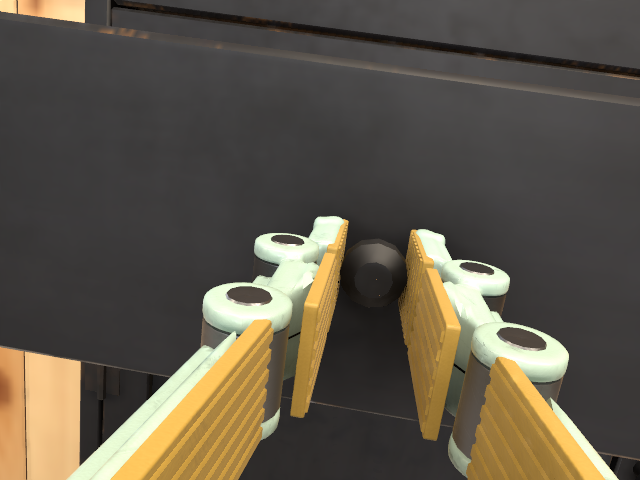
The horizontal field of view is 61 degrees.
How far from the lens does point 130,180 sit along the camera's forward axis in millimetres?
233

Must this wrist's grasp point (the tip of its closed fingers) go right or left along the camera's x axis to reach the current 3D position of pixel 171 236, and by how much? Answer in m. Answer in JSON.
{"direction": "left", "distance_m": 0.085}

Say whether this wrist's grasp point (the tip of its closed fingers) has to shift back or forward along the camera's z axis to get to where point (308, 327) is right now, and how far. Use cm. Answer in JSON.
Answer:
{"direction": "back", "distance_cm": 6.7}

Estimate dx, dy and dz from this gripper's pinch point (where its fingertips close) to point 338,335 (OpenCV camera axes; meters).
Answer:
(-0.011, 0.028, 0.043)

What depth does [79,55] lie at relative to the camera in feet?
0.724

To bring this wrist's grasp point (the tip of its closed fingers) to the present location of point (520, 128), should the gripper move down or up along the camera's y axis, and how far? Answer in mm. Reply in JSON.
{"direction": "up", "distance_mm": 59}

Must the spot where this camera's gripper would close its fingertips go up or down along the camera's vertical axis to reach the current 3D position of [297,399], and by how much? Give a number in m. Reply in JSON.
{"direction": "down", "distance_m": 0.025}

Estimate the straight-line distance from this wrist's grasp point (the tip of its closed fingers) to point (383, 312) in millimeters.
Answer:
42

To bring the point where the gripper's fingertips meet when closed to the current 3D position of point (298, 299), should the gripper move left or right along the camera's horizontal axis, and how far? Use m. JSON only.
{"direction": "left", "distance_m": 0.025}

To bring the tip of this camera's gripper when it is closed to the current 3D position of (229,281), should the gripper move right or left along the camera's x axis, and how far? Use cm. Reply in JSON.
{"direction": "left", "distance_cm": 6.0}

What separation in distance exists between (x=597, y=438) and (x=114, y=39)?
0.269m

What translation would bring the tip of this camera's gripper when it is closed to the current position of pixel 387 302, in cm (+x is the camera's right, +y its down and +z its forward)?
(0.6, 0.9, 0.7)

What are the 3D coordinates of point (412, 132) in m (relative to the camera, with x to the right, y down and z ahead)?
(0.037, -0.043, 0.215)

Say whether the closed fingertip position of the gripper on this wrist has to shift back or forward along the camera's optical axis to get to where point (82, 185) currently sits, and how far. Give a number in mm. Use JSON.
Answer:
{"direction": "forward", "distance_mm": 37}

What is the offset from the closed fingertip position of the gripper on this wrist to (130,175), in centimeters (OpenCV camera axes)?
(-10.1, -4.3, 3.3)

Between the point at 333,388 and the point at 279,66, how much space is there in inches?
5.64

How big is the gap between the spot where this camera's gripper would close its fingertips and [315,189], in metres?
0.050

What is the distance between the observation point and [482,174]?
217 millimetres

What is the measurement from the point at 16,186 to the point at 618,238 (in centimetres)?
25.7

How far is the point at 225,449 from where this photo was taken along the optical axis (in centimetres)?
10.2
